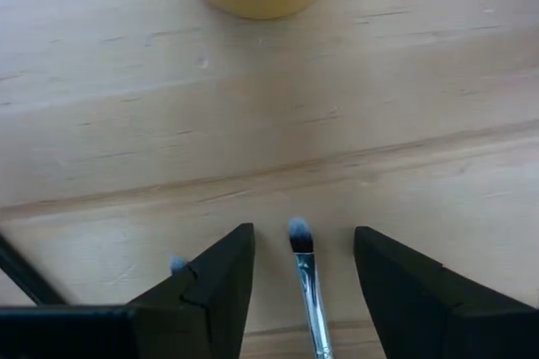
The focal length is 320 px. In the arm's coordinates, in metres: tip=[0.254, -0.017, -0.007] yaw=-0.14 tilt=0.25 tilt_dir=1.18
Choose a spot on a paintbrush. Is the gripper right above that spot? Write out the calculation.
Paintbrush: pixel (304, 279)
Spot straight below the gripper: (305, 238)
Gap right in the image ≈ -0.001 m
Gap up in the image ≈ -0.012 m
Image right, in the arm's axes = (cos(yaw), sin(yaw)) = (cos(-0.14), sin(-0.14)) = (0.990, -0.140)
Image up, in the arm's axes = (-sin(yaw), cos(yaw)) = (0.140, 0.990)
Move = gap right × image right + gap up × image up = -0.001 × (0.990, -0.140) + (-0.012) × (0.140, 0.990) = (-0.003, -0.012) m
New position = tip + move = (0.254, -0.017) + (-0.003, -0.012) = (0.251, -0.029) m
Distance to move = √((-0.003)² + (-0.012)²) = 0.012 m
Lined up (within 0.02 m)? 0.012 < 0.02, so yes
